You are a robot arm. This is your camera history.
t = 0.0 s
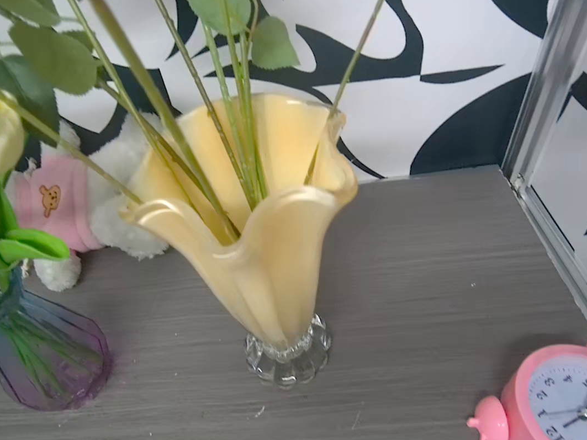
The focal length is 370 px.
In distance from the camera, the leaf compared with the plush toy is closer.
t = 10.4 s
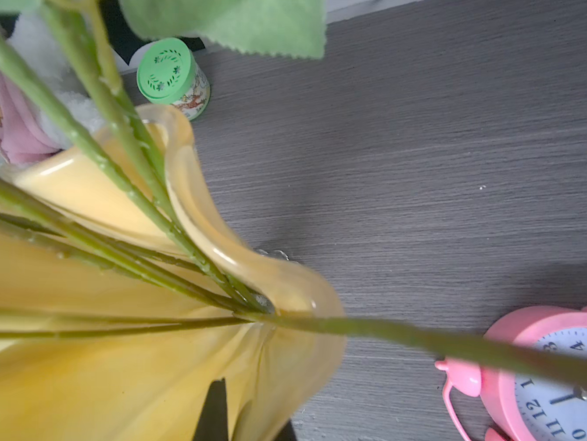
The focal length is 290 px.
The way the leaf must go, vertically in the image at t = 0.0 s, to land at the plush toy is down.
